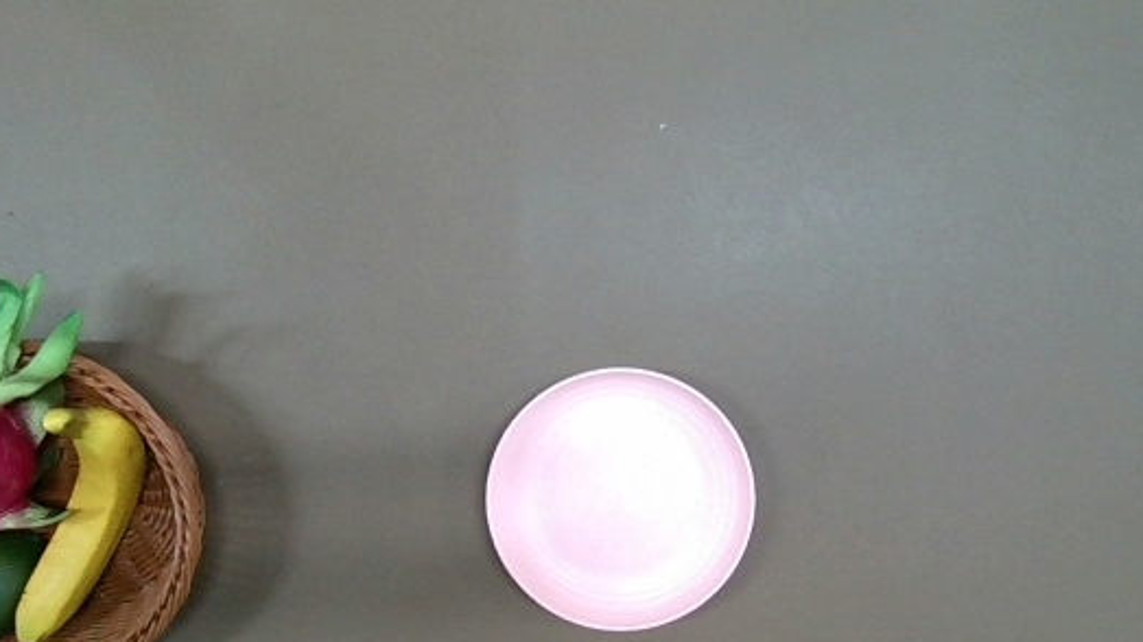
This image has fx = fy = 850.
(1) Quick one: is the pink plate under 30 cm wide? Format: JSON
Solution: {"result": true}
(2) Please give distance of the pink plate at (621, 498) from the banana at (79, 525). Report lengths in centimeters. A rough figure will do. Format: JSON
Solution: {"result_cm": 39}
